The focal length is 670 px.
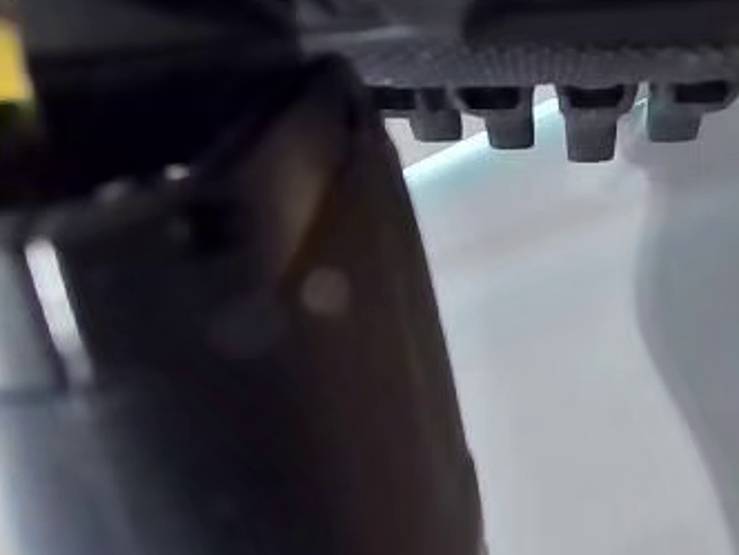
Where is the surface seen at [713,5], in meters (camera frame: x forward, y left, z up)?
(0.056, -0.032, 0.025)

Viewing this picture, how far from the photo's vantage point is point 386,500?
7.0cm

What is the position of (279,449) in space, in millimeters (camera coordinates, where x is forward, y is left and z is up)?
(61, 7, -14)

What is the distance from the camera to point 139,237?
51mm

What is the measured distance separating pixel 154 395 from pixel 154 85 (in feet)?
0.081

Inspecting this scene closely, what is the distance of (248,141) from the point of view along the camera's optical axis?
0.054m

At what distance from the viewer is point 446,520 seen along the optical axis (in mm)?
77

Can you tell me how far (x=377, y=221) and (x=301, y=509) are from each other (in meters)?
0.026

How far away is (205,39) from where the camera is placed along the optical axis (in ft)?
0.187

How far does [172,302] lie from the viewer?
0.053 meters

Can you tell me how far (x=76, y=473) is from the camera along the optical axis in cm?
5.9

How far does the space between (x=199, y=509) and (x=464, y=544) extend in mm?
34

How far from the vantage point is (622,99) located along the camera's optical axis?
10.7 cm

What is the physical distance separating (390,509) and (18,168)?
0.147ft

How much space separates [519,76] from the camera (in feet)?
0.265

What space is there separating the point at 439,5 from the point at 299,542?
0.049m

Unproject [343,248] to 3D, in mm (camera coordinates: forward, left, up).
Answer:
(62, 2, 3)
